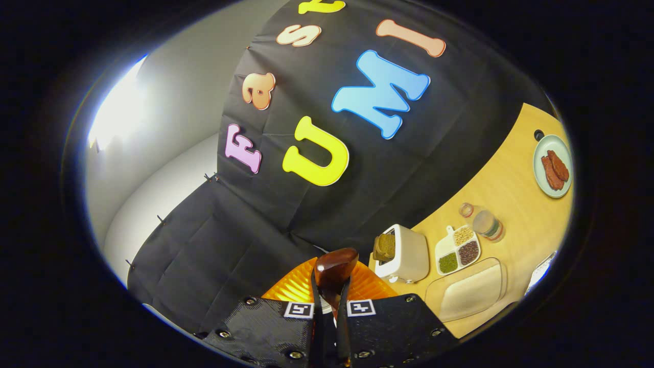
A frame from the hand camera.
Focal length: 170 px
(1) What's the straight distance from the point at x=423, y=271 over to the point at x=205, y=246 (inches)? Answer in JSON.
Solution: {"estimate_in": 52.3}
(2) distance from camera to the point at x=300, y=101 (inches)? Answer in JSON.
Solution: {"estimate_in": 25.1}
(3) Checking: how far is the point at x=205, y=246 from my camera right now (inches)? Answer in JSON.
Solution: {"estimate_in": 34.9}
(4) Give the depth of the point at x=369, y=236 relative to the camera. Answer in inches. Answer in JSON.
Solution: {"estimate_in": 33.5}
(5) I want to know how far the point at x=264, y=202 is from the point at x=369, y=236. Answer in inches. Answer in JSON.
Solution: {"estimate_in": 25.9}
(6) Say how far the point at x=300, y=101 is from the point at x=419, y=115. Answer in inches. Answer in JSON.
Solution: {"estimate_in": 19.9}
